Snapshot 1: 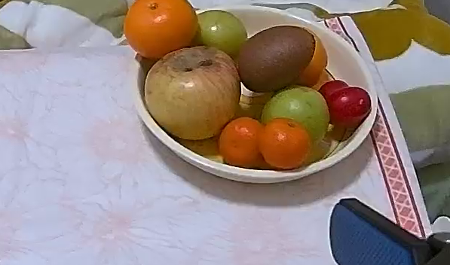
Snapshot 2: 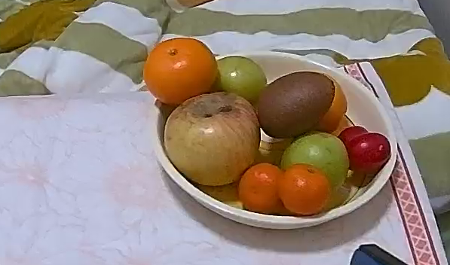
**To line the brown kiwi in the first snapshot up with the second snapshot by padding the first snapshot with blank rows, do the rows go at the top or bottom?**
top

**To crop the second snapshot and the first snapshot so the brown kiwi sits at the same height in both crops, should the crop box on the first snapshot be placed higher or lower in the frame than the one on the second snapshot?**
higher

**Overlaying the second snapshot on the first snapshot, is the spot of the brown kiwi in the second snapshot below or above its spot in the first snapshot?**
below

